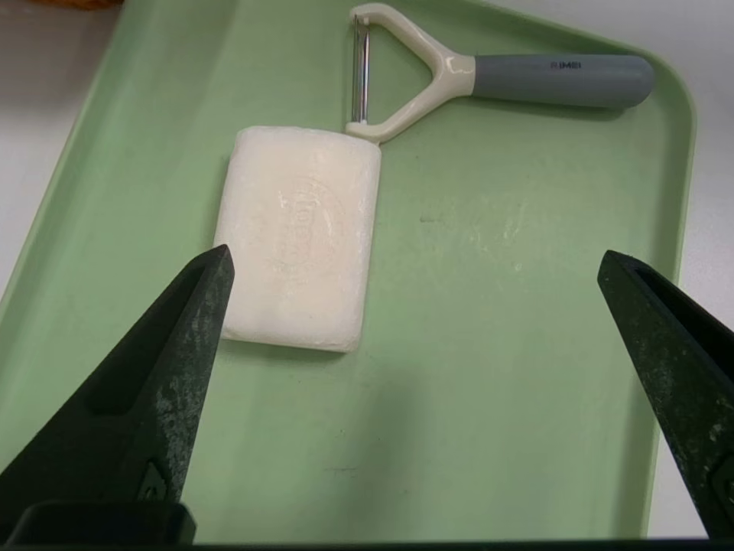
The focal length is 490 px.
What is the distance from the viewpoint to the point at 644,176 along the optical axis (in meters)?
0.232

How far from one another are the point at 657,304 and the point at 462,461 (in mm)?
129

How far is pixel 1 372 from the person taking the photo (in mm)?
197

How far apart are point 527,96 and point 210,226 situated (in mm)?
155

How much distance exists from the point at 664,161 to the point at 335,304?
0.580 feet

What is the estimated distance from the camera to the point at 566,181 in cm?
22.9

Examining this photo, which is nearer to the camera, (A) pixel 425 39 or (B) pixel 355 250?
(B) pixel 355 250

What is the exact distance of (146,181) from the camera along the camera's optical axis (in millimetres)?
217

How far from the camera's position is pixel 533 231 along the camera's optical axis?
223mm

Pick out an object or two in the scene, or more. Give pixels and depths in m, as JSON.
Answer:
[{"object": "green tray", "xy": [504, 368], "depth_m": 0.210}, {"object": "grey-handled peeler", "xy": [504, 76], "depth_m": 0.221}]

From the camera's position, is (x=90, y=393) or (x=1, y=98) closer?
(x=90, y=393)

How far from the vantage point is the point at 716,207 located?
0.233 metres

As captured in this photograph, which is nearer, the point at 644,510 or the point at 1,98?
the point at 644,510

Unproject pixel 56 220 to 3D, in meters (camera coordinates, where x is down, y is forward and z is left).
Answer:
(-0.023, 0.209, 0.130)

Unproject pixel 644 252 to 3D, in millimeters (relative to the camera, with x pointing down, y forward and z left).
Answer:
(-11, 225, -129)

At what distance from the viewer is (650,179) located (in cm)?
23.2

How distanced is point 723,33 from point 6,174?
35.6 cm

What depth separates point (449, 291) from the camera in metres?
0.215
